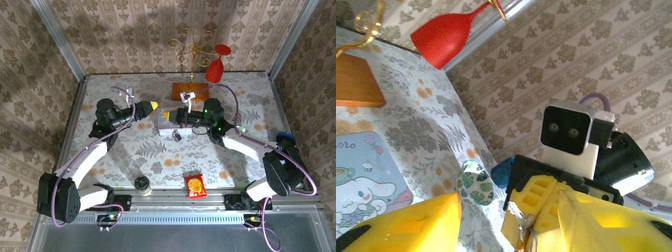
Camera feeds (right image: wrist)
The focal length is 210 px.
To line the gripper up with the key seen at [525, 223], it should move 1.1 centimetres right and 3.8 centimetres down.
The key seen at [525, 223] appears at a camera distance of 12.6 centimetres.
